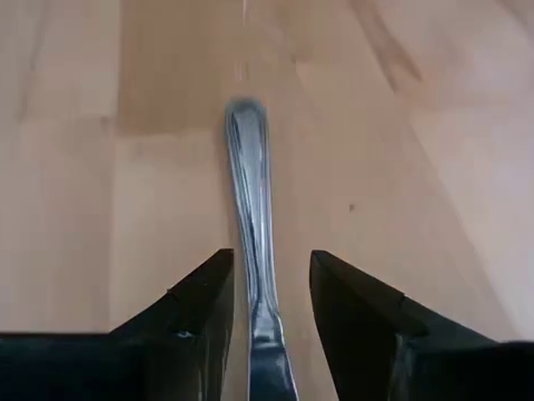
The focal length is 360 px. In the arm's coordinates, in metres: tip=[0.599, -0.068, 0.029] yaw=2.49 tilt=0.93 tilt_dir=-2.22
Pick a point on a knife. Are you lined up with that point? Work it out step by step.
Knife: at (250, 191)
Going straight down, the gripper lands at: (257, 292)
Error right in the image ~ -0.002 m
Error up in the image ~ 0.042 m
Image right, in the arm's axes = (cos(yaw), sin(yaw)) = (cos(2.49), sin(2.49)) = (-0.795, 0.606)
Image up, in the arm's axes = (-sin(yaw), cos(yaw)) = (-0.606, -0.795)
Move = error right * image right + error up * image up = -0.002 * (-0.795, 0.606) + 0.042 * (-0.606, -0.795) = (-0.024, -0.035) m
Target = tip + move = (0.599, -0.068) + (-0.024, -0.035) = (0.575, -0.103) m
Length of the move = sqrt((-0.024)**2 + (-0.035)**2) = 0.042 m
Lined up (within 0.02 m)? 0.042 >= 0.02, so no
